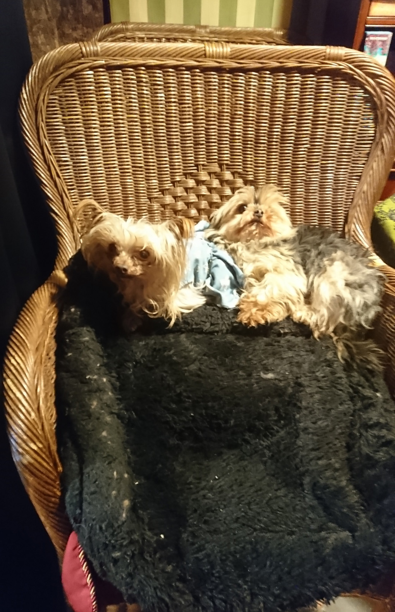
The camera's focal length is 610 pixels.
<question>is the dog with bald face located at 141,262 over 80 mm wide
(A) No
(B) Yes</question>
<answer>B</answer>
